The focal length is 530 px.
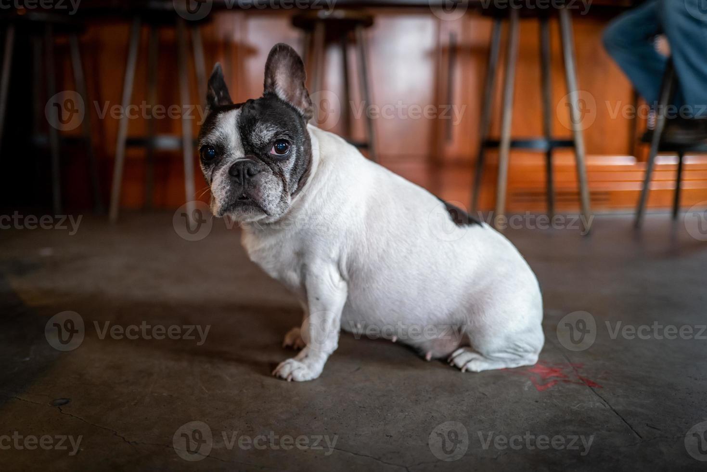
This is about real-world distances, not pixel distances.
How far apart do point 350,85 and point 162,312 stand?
9.47 feet

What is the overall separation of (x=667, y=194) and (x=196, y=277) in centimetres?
433

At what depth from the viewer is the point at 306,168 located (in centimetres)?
156

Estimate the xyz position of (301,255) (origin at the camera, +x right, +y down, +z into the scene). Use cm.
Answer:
(-15, 6, 159)

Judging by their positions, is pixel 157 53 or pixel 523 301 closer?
pixel 523 301

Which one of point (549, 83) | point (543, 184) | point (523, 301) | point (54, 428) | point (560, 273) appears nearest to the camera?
point (54, 428)

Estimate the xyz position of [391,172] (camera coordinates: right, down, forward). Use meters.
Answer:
(0.13, -0.21, 1.79)

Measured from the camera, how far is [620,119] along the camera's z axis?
190 inches

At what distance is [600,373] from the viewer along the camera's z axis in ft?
5.38

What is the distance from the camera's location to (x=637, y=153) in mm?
4848

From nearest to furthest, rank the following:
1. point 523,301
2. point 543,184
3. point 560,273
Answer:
point 523,301
point 560,273
point 543,184

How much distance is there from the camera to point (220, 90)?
1.65 meters

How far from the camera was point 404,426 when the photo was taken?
1326 mm

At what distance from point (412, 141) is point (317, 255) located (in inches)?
132

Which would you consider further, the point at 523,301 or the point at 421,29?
the point at 421,29

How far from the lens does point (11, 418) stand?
52.5 inches

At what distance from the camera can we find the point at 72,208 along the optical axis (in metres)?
4.99

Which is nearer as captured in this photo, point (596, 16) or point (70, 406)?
point (70, 406)

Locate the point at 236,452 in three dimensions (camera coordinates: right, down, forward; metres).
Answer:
(-0.26, 0.49, 1.20)

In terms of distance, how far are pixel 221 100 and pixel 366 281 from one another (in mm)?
719

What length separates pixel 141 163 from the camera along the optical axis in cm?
486

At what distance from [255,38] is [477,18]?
6.33 ft

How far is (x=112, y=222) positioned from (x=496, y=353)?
3511 millimetres
